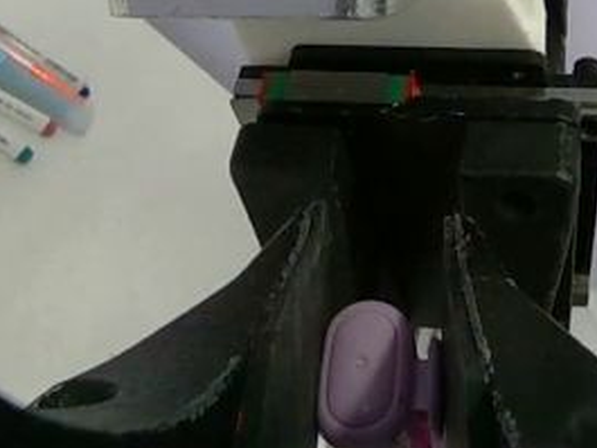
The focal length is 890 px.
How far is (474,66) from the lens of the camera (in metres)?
0.161

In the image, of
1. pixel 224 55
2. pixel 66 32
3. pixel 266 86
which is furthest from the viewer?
pixel 224 55

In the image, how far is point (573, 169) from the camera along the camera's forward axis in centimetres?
14.7

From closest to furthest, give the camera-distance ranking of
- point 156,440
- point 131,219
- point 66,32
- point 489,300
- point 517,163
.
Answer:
point 156,440 → point 489,300 → point 517,163 → point 131,219 → point 66,32

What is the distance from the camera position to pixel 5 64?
0.665 metres

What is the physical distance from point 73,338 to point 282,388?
1.617ft

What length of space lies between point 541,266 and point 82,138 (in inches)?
22.04

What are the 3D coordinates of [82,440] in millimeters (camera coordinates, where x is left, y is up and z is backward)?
(10, -10, -46)

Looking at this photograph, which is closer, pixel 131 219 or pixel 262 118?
pixel 262 118

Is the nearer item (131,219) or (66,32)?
(131,219)

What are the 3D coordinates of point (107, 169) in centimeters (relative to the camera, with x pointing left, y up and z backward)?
(13.9, 4.2, -67.7)

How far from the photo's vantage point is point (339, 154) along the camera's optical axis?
0.531 ft

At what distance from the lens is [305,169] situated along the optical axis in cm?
16.0

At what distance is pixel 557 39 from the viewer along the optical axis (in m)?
0.213

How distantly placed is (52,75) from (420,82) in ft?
1.879

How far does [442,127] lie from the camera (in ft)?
0.521

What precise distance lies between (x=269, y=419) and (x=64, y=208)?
0.557 metres

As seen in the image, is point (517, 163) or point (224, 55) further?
point (224, 55)

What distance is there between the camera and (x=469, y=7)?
0.495 feet

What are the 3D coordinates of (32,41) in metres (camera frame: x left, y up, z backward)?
(0.205, 0.143, -0.708)

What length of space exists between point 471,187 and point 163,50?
0.683 metres

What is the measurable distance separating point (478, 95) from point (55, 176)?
1.724 feet

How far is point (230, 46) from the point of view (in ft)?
2.758
